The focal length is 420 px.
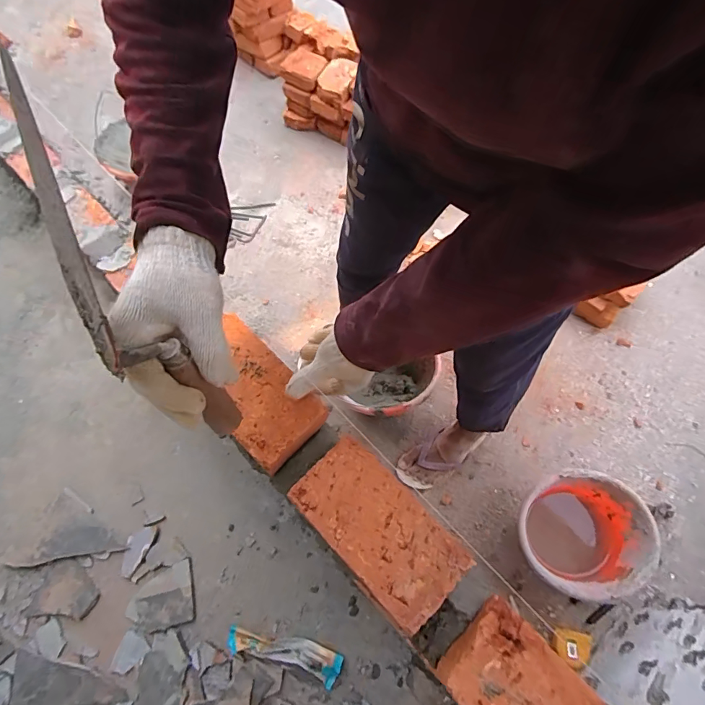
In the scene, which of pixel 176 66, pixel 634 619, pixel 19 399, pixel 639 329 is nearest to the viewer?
pixel 176 66

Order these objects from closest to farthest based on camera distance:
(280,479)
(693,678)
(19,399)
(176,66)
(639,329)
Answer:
(176,66)
(280,479)
(693,678)
(19,399)
(639,329)

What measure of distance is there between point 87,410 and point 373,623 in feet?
2.792

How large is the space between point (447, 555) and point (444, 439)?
22.28 inches

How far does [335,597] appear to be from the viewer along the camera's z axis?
36.16 inches

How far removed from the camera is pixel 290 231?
4.301ft

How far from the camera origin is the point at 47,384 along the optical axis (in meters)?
1.088

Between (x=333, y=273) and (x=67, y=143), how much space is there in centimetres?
105.5

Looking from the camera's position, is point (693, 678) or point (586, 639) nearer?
point (693, 678)

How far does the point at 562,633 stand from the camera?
2.932ft

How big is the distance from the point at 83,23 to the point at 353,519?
2.186 meters

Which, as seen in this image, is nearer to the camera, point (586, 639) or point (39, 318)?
point (586, 639)

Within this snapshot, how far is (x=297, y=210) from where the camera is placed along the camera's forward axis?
1354 mm

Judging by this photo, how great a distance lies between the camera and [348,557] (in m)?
0.452

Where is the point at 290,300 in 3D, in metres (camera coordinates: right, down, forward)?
(-0.182, -0.153, 1.229)

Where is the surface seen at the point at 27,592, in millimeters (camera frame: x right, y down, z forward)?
(-703, 516, 908)

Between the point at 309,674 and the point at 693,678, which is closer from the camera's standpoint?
the point at 693,678

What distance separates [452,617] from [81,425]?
0.994 m

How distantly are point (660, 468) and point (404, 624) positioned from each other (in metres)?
0.943

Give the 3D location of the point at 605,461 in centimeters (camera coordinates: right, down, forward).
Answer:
(62.1, 26.7, 104.9)

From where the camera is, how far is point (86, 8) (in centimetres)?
168.6

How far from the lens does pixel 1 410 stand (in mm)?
1065

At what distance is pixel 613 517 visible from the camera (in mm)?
909
